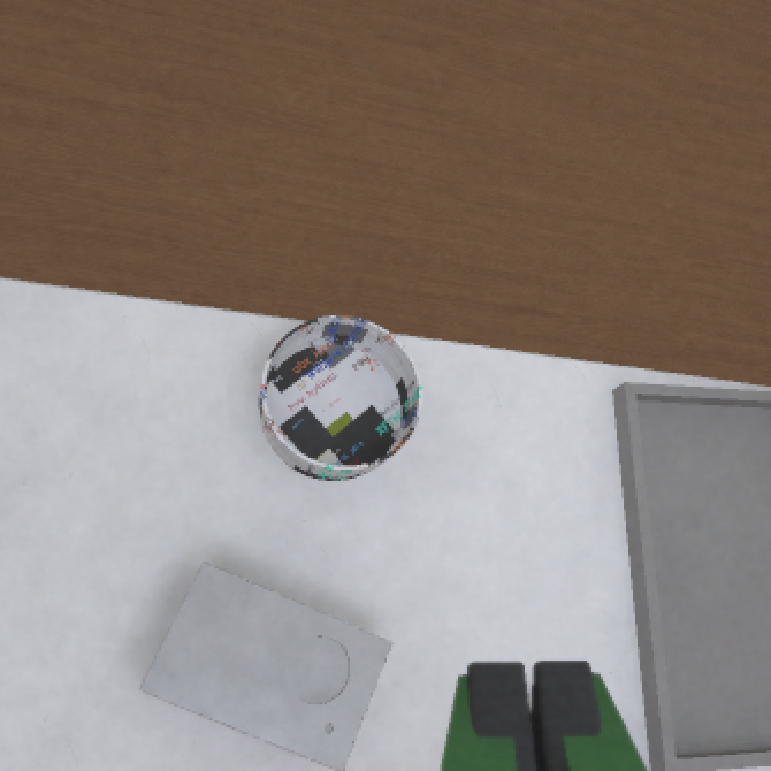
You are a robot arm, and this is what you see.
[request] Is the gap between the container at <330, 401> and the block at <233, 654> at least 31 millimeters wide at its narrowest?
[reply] Yes
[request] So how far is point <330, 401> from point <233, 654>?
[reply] Approx. 141 millimeters
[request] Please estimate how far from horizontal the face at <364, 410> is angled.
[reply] Approx. 0 degrees
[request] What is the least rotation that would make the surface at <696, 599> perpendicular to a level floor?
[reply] Approx. 90 degrees
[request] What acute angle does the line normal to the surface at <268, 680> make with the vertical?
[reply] Approx. 0 degrees
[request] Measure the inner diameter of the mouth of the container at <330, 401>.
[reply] Approx. 79 millimeters
